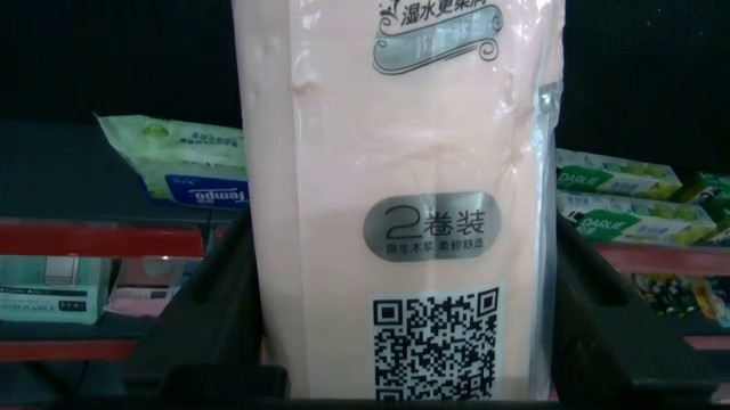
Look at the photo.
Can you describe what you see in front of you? I see a pale pink, plastic-wrapped pack held up close between dark gripper fingers, with Chinese text and a QR code on it. Behind it are dark shelves with red front edges. They hold other packaged goods, including a green Tempo pack on the left and Darlie boxes on the right.
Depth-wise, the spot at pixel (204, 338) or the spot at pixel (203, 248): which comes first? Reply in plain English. That would be the spot at pixel (204, 338).
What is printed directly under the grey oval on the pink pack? A QR code
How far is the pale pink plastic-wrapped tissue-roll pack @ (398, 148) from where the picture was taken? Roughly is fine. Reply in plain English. About 7 centimetres.
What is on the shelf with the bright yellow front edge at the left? The shelf edge is red, not yellow; a green Tempo pack is on it.
